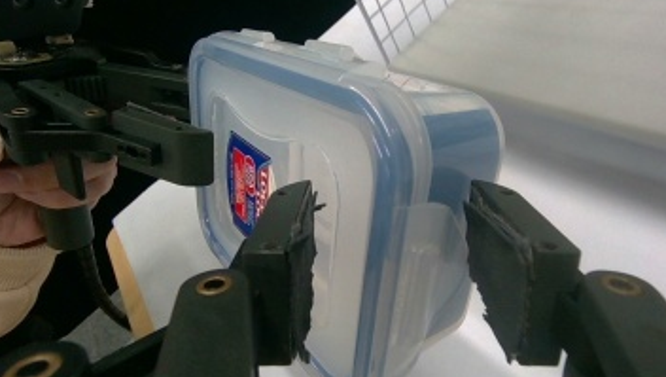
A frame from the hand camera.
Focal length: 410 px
In this image, is the point at column 487, row 260 over 10 centimetres away from the camera?
Answer:
Nope
What's the camera depth reading for the point at column 379, row 279? Use a full sentence.
Answer:
The depth at the point at column 379, row 279 is 9.3 centimetres.
For this image, determine the depth of the point at column 35, row 180. Use a full sentence.
Answer:
The camera is separated from the point at column 35, row 180 by 21.9 centimetres.
Distance, the point at column 379, row 226 to the point at column 487, row 260? Use a full sentence.
Answer:
The segment joining the point at column 379, row 226 and the point at column 487, row 260 has a length of 2.4 centimetres.
Say which is nearer to the lens: the point at column 430, row 76 or the point at column 379, row 226. Use a full sentence.
Answer:
In the depth comparison of the point at column 430, row 76 and the point at column 379, row 226, the closer one is the point at column 379, row 226.
What's the z-distance of the point at column 267, row 317 from the camera? Use a full sentence.
Answer:
In camera coordinates, the point at column 267, row 317 has a depth of 7.1 centimetres.
